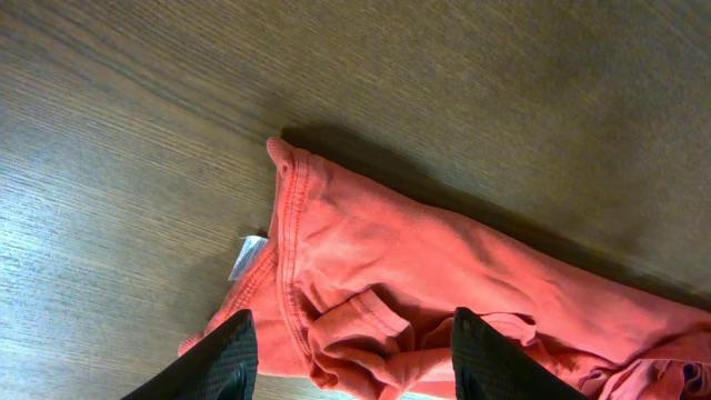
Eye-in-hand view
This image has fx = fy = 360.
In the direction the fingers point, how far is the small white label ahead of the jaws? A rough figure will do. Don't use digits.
one hundred sixteen millimetres
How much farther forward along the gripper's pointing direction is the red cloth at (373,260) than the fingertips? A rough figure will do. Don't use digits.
one hundred four millimetres
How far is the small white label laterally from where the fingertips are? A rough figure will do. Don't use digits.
sixty-one millimetres left
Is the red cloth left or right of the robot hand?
right
